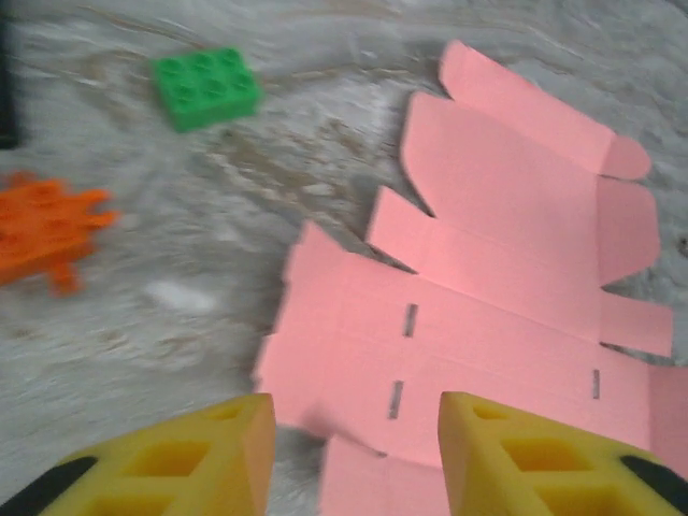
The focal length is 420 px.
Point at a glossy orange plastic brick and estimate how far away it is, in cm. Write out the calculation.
Pixel: (48, 223)
Endpoints: (47, 273), (62, 181)
Span in the image = √((62 − 47)² + (273 − 181)²) = 93 px
Physical span ≈ 4.1 cm
Depth = focal length × physical span ÷ span in the image = 420 × 4.1 ÷ 93 = 18.5 cm
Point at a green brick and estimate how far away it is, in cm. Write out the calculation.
Pixel: (209, 86)
Endpoints: (161, 98), (253, 75)
Span in the image = √((253 − 161)² + (98 − 75)²) = 95 px
Physical span ≈ 5.0 cm
Depth = focal length × physical span ÷ span in the image = 420 × 5.0 ÷ 95 = 22.1 cm
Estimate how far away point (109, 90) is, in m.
0.22
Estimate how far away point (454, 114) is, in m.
0.30
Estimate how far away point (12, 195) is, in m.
0.17
